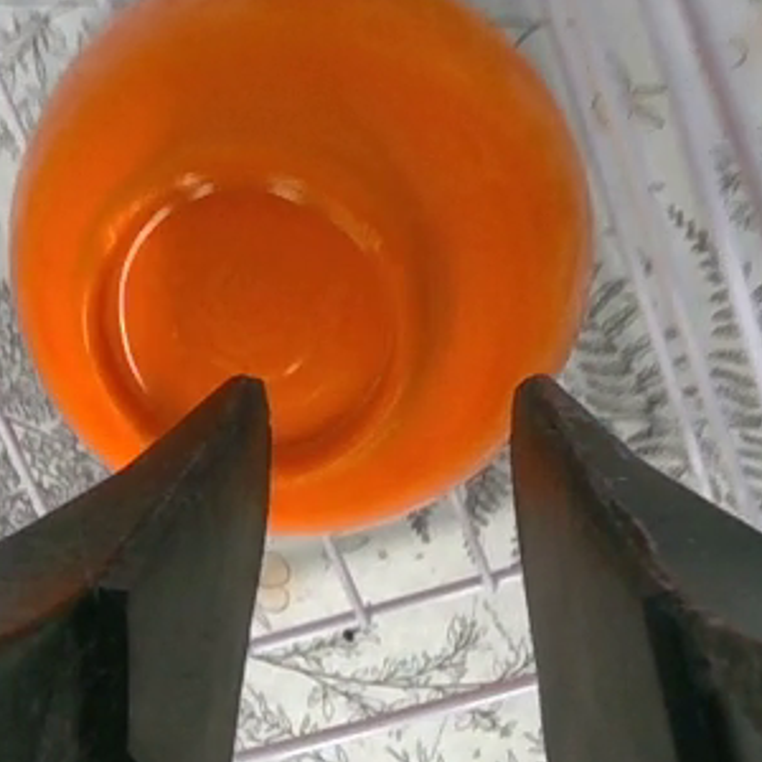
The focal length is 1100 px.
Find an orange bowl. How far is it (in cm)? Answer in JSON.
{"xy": [298, 219], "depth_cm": 16.7}
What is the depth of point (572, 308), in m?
0.193
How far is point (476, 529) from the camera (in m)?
0.266
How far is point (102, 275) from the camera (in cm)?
17.1
